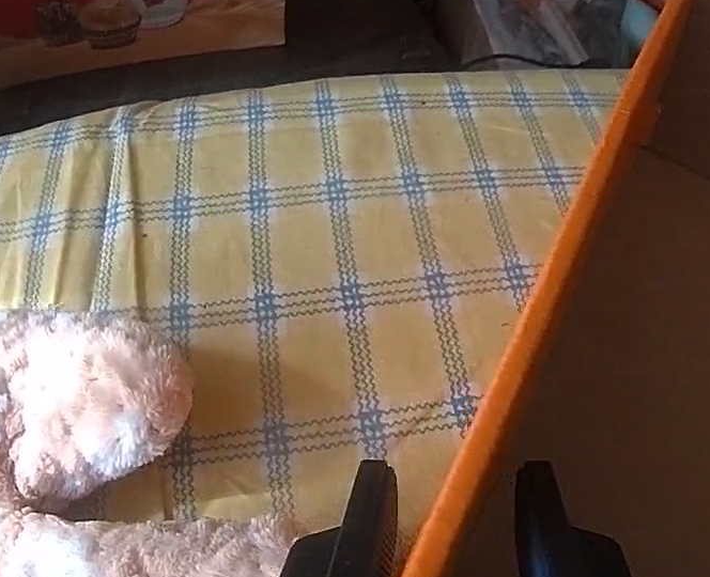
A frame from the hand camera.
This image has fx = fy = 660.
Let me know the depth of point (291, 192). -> 250 millimeters
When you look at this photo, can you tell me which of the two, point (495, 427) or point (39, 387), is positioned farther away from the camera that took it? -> point (39, 387)
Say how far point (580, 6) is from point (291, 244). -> 514 millimeters
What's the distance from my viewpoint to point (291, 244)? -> 237 millimeters
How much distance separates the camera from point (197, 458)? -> 191 millimeters
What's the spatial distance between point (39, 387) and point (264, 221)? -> 105 millimeters
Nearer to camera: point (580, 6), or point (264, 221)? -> point (264, 221)
